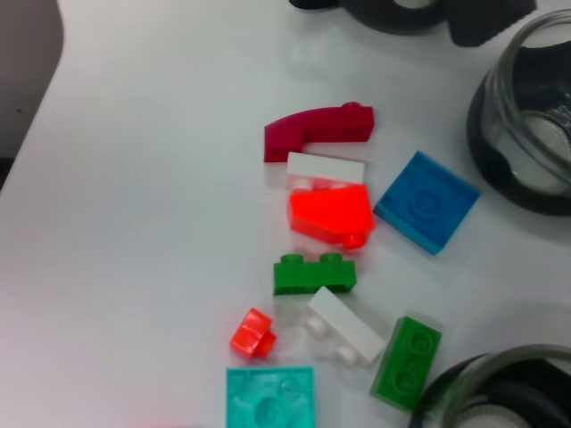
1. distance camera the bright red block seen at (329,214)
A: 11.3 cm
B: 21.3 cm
B: 21.3 cm
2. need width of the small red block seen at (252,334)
1.4 cm
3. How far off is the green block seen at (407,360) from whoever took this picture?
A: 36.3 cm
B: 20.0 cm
B: 20.0 cm
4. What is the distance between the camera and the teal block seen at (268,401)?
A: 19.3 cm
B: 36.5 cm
A: 19.3 cm
